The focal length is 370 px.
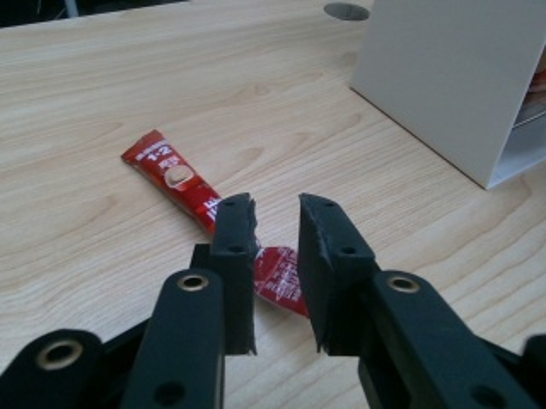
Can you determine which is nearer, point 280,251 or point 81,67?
point 280,251

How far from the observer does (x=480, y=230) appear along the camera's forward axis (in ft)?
0.685

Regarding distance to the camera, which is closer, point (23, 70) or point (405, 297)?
point (405, 297)

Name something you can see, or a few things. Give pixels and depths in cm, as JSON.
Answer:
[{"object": "box", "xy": [449, 77], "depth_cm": 22.4}, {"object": "sachet", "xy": [207, 205], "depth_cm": 17.6}]

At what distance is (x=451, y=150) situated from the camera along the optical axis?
23.9 cm

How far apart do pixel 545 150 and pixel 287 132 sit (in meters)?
0.173

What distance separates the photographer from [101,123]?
0.229 meters

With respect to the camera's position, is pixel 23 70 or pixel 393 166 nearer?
pixel 393 166

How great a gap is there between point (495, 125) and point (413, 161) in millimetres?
47

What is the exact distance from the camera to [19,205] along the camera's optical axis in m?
0.178

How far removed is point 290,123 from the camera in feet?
0.831

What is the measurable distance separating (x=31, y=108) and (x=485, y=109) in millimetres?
276

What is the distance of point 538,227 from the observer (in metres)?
0.217

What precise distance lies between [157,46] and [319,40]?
0.147 metres

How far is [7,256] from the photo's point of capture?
0.520 ft

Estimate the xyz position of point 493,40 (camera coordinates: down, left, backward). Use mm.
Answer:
(-84, -112, -198)

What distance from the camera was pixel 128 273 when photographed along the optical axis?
0.162 metres

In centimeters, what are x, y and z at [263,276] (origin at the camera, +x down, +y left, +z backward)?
(3.1, 0.4, -15.8)
